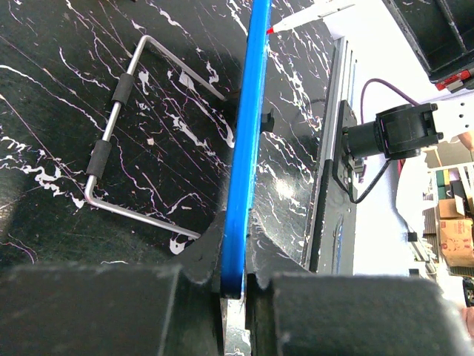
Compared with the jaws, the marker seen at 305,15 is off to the right.
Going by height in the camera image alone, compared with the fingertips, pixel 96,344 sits lower.
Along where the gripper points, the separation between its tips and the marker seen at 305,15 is 0.140 meters.
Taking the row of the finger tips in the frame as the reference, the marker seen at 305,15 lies above it.
